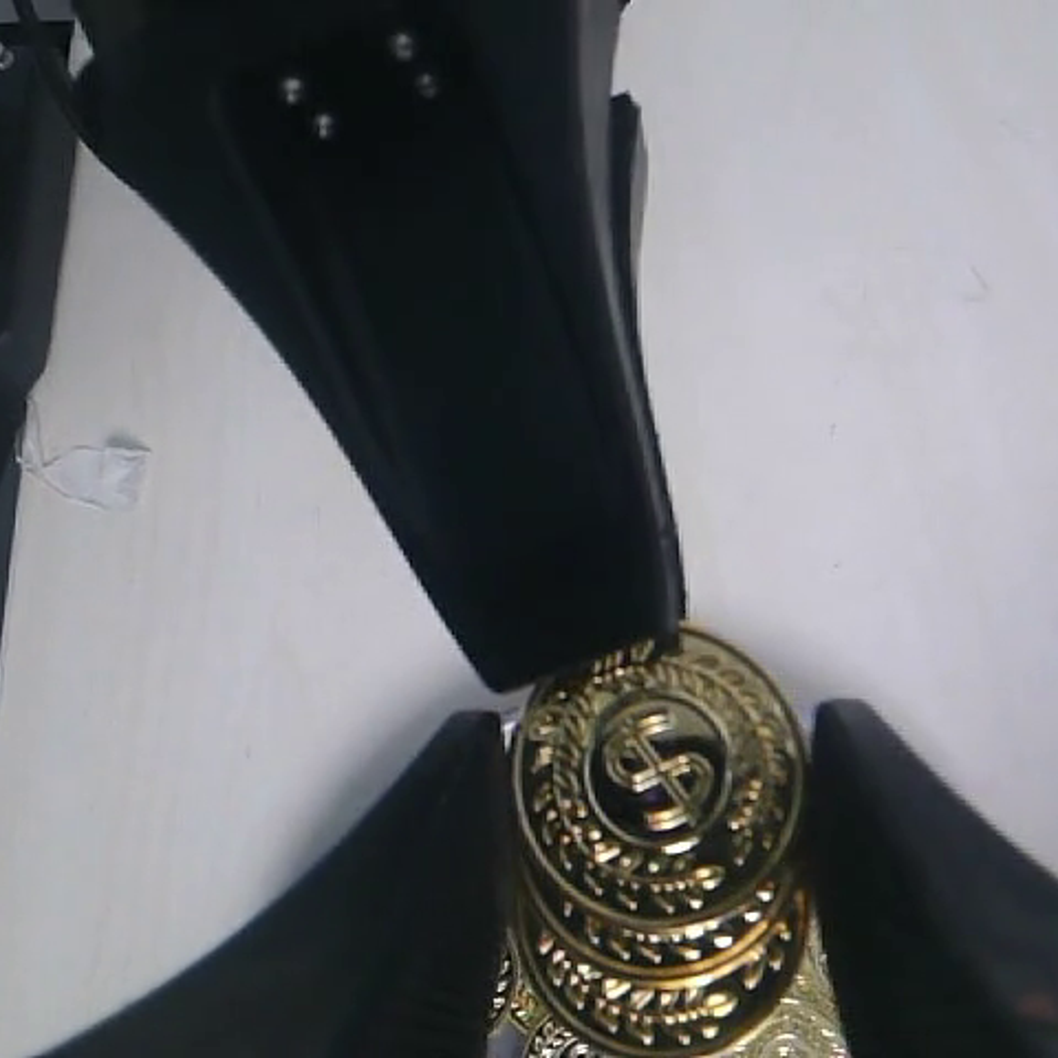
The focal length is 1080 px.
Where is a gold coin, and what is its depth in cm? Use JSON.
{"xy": [655, 770], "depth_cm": 11.6}
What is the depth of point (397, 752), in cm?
30.5
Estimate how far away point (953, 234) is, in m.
0.386
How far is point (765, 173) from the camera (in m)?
0.392
